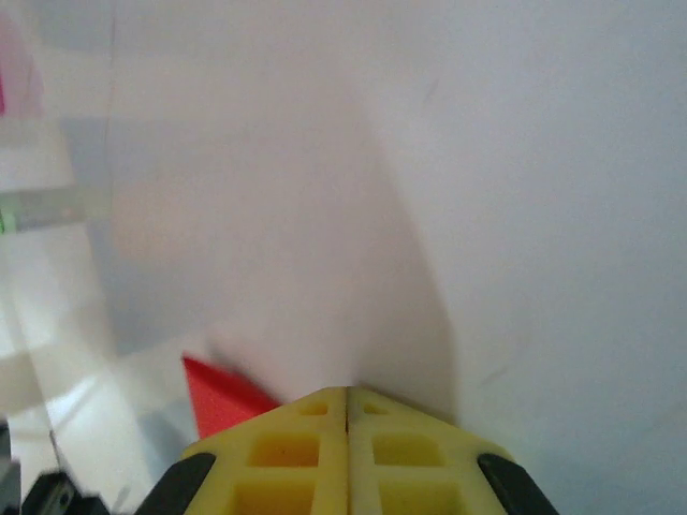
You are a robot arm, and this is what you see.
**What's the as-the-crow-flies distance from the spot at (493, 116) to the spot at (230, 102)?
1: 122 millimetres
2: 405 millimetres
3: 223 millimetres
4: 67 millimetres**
4

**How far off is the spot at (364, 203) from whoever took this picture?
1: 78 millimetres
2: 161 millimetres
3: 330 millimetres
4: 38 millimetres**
1

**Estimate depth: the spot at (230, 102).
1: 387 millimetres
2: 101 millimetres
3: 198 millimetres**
2

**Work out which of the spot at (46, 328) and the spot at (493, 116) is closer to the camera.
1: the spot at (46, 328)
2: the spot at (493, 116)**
2

